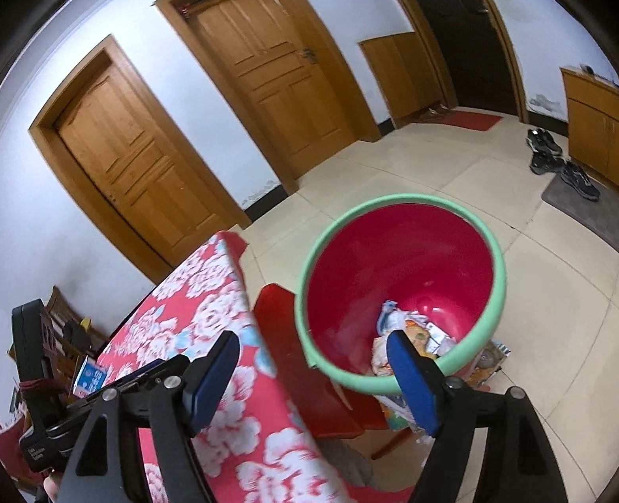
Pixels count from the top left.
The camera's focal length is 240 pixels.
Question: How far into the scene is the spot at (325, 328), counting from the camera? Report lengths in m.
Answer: 0.321 metres from the camera.

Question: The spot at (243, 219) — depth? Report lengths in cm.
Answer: I'd estimate 182.7 centimetres.

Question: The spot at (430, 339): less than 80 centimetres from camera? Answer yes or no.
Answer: yes

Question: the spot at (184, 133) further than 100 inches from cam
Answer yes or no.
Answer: no

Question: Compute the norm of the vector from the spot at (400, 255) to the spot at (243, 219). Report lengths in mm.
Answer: Close to 1618 millimetres.

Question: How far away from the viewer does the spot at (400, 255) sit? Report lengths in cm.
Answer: Somewhere near 37.0 centimetres.

